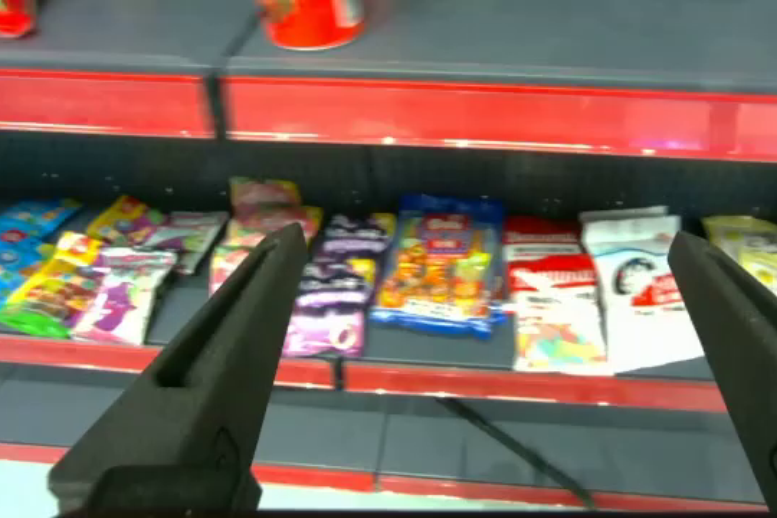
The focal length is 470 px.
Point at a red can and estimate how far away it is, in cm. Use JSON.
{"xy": [310, 23], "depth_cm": 30.6}
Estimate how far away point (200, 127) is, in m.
0.318
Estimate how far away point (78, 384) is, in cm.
98.9
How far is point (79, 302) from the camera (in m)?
0.664
